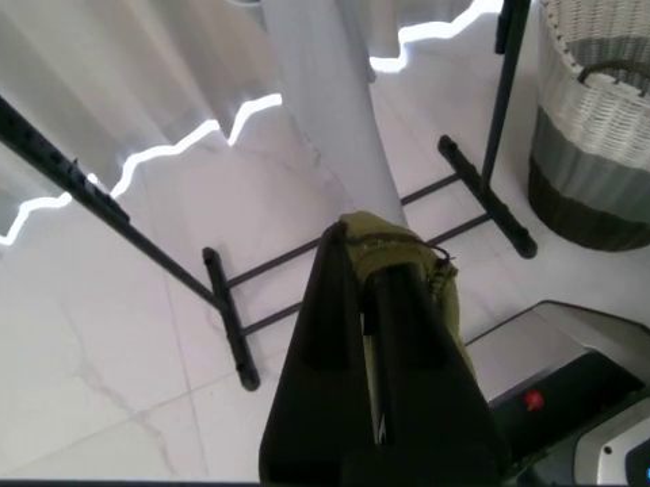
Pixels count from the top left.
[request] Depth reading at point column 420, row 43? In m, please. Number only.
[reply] 1.43
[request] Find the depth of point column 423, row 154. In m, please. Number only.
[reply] 1.24
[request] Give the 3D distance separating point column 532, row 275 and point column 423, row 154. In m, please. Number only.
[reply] 0.44
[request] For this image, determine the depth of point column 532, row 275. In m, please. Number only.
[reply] 1.01
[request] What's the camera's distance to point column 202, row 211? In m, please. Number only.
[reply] 1.29
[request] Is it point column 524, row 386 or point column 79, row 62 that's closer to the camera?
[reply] point column 524, row 386
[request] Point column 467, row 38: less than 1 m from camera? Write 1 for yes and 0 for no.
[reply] 0
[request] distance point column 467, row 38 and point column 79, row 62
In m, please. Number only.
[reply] 1.15
